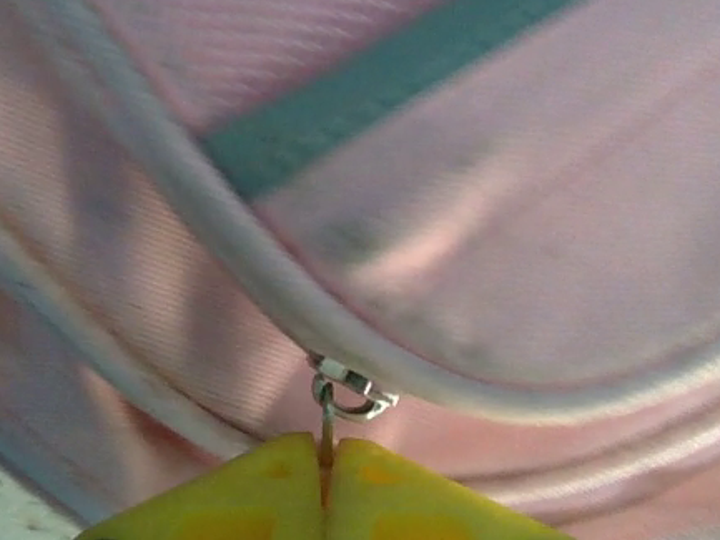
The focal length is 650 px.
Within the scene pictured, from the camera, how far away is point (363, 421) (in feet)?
0.323

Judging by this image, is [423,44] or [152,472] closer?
[423,44]

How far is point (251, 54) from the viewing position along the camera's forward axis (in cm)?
7.6

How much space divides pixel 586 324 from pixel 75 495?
0.286 feet

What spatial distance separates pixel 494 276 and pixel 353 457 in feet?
0.097

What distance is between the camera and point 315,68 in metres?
0.078

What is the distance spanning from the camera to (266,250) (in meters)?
0.076

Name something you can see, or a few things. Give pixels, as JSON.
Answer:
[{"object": "small metal zipper ring", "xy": [350, 392]}]

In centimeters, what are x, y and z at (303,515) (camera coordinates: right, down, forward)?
(-0.6, 2.6, 7.0)

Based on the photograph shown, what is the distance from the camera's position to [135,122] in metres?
0.074

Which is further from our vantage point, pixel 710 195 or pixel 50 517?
pixel 50 517

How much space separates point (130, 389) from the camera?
0.315ft

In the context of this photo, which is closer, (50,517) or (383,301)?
(383,301)

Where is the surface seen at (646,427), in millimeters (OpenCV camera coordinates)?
(49, 27, 115)

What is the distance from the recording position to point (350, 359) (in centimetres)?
8.3

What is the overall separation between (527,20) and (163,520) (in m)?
0.074

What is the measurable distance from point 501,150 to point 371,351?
1.18 inches

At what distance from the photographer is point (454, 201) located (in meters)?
0.081
